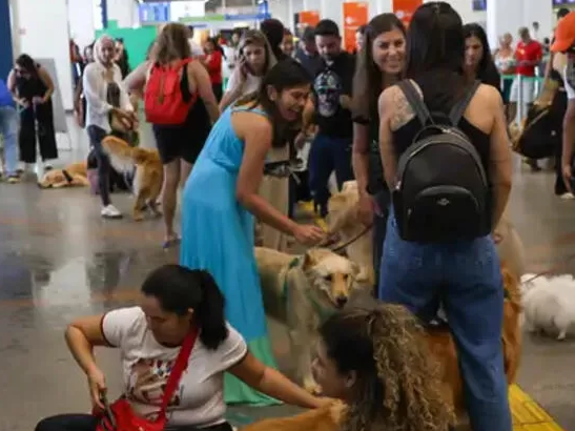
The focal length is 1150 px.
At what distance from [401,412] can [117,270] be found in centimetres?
595

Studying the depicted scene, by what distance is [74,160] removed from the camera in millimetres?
17189

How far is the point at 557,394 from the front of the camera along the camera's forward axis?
17.4 ft

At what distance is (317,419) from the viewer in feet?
13.6

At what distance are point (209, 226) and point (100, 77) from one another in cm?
749

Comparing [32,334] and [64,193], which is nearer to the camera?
[32,334]

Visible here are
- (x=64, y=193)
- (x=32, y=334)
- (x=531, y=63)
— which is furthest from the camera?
(x=531, y=63)

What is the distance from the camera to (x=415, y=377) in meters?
2.99

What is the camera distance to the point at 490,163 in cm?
403

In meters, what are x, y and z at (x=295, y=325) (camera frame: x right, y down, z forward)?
(0.04, 0.52, 5.43)

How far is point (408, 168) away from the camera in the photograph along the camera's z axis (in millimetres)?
3768

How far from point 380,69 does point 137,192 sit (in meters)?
6.89

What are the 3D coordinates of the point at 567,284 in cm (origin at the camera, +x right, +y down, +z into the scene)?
(155, 38, 626)

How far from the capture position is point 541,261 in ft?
27.2

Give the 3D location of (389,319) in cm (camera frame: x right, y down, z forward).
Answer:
(27, 28, 306)

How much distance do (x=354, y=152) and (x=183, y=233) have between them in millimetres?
922

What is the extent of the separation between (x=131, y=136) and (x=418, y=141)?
912cm

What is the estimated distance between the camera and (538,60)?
1710cm

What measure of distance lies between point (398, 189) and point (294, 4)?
65242 mm

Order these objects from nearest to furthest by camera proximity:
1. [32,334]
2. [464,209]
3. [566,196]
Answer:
1. [464,209]
2. [32,334]
3. [566,196]

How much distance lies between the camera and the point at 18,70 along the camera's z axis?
15.1 metres

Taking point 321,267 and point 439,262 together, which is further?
point 321,267

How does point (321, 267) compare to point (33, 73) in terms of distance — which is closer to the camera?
point (321, 267)
